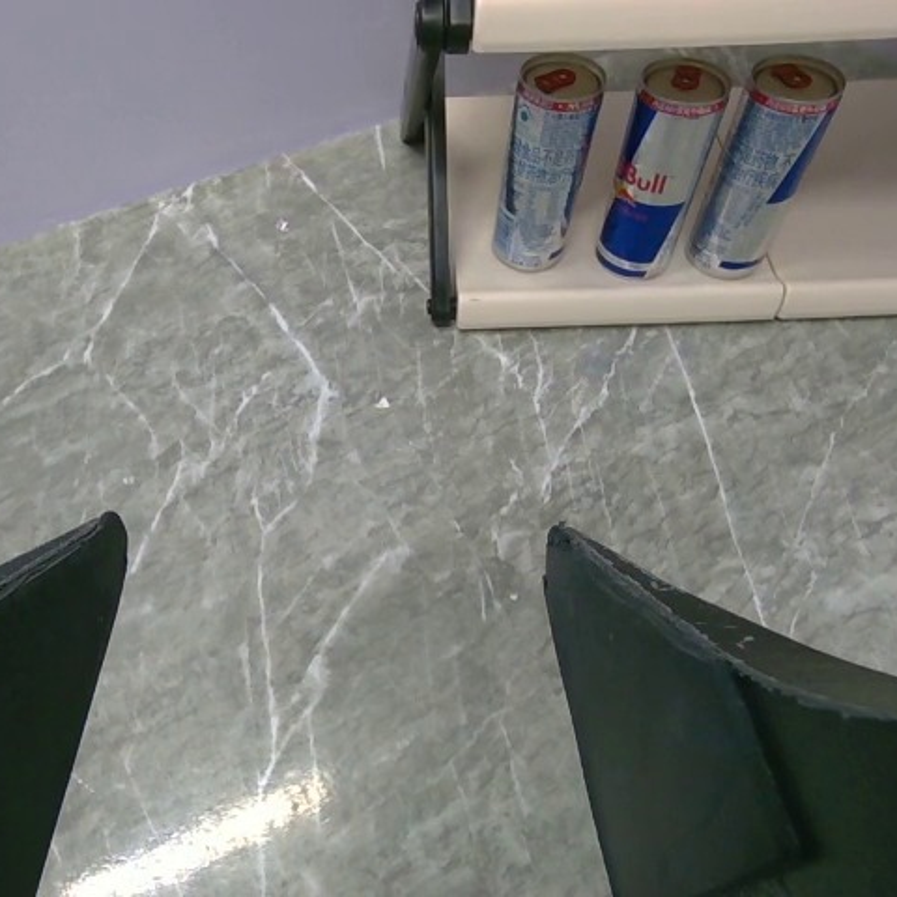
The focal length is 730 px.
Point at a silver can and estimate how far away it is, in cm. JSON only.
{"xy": [561, 88], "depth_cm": 42.7}
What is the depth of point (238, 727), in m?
0.396
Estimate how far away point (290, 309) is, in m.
0.555
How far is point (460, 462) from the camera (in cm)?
47.7
